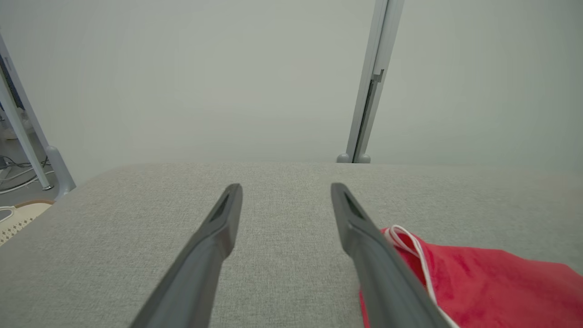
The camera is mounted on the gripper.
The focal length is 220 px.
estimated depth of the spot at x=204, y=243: 7.2 centimeters
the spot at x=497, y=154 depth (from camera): 77.1 centimeters
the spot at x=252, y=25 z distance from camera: 56.1 centimeters
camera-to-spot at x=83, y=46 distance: 55.5 centimeters
